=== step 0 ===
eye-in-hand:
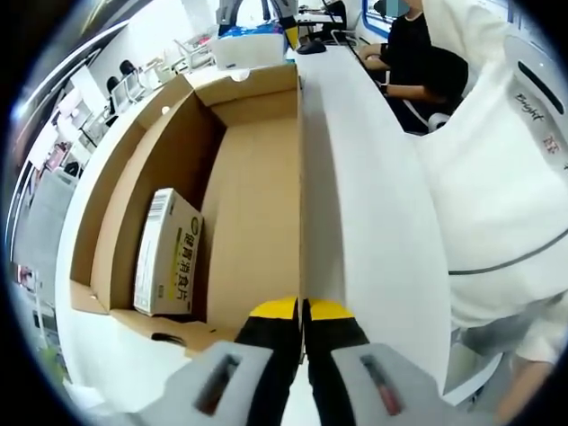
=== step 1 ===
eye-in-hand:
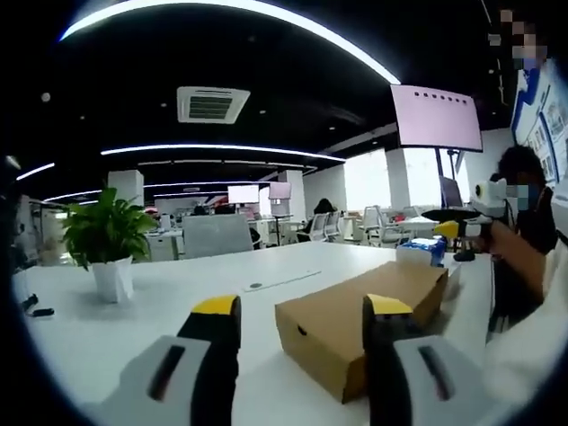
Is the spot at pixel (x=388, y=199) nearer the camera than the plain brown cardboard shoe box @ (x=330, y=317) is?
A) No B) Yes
A)
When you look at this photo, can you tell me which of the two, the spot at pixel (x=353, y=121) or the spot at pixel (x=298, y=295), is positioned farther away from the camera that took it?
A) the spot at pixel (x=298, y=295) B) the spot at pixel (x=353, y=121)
B)
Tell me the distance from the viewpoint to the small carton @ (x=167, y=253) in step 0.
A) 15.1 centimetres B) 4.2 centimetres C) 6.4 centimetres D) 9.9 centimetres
A)
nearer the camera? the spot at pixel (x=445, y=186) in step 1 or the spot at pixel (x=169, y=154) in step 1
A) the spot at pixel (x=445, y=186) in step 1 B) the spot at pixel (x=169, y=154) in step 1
A)
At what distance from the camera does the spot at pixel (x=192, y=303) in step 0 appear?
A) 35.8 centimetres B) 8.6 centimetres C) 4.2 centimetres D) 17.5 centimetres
D)
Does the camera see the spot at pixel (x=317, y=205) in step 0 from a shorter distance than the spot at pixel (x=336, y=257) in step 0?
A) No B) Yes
A)
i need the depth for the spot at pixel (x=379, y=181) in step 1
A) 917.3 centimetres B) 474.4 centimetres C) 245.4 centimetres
B)
